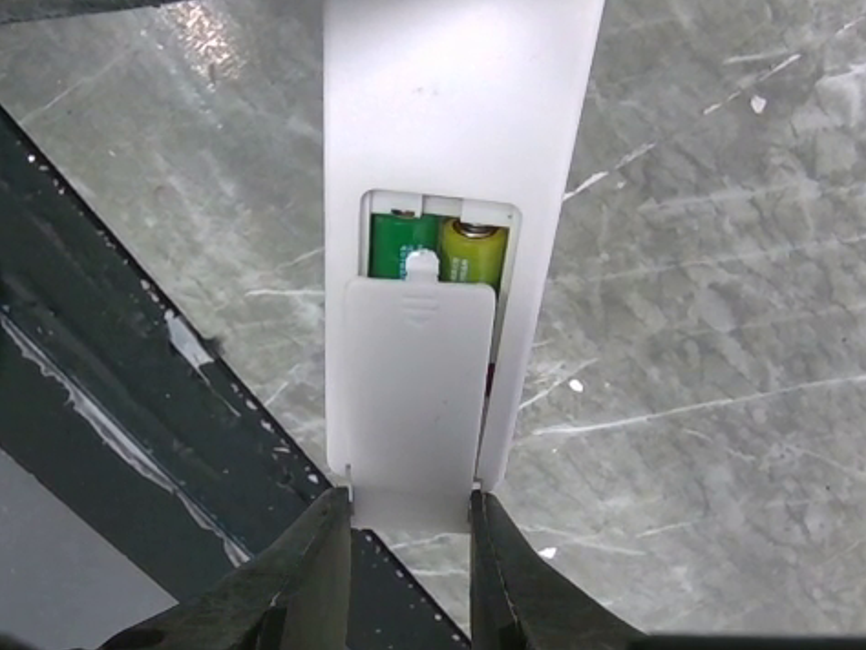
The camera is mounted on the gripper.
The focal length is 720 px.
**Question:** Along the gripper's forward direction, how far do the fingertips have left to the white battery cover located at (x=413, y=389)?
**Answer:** 0.010 meters

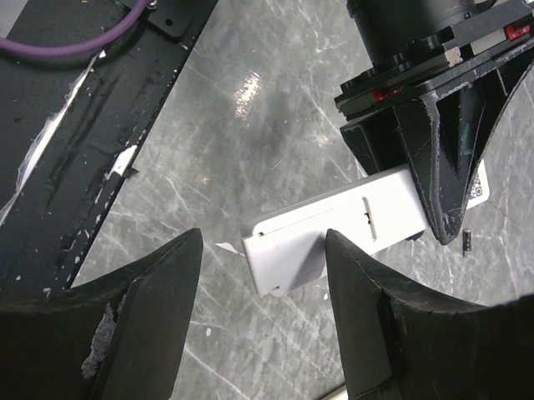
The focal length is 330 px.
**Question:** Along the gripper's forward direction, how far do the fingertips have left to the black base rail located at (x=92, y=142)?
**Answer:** 0.132 meters

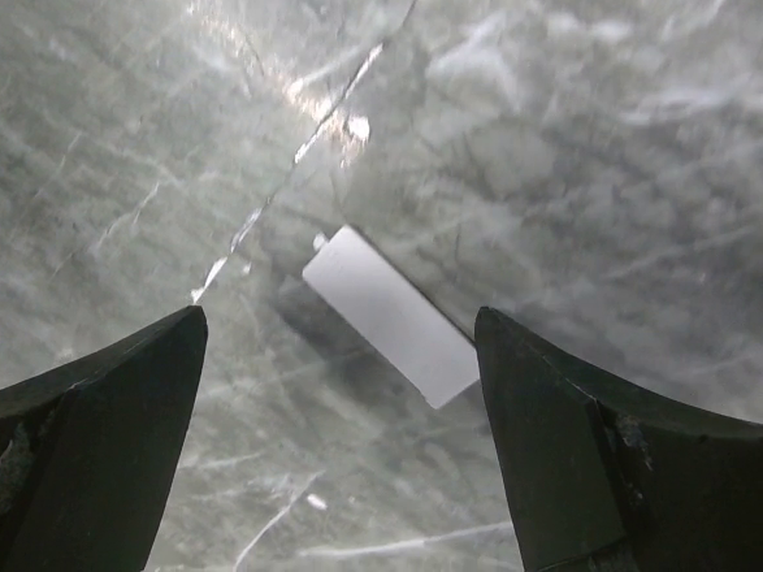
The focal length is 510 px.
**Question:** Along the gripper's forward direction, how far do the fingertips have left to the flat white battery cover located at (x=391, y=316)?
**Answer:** 0.008 meters

